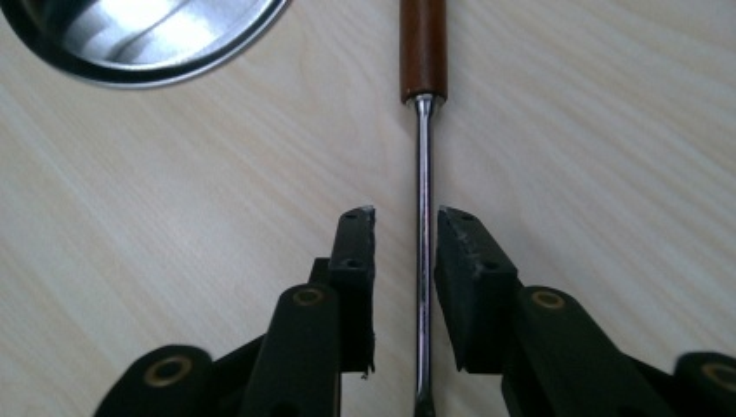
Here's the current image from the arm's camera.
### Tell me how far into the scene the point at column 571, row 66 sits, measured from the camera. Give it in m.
0.144m

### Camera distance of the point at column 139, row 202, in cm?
15.3cm

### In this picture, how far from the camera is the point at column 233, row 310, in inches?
5.7in

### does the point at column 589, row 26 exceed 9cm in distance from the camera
Yes

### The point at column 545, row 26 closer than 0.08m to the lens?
No

